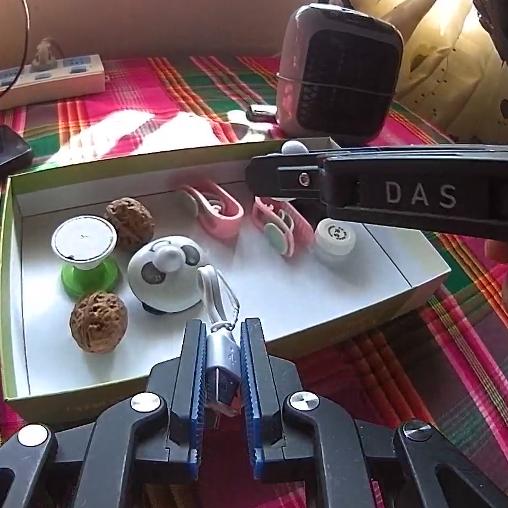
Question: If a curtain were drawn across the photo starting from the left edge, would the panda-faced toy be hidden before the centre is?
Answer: yes

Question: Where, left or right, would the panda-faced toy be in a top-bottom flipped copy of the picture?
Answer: left

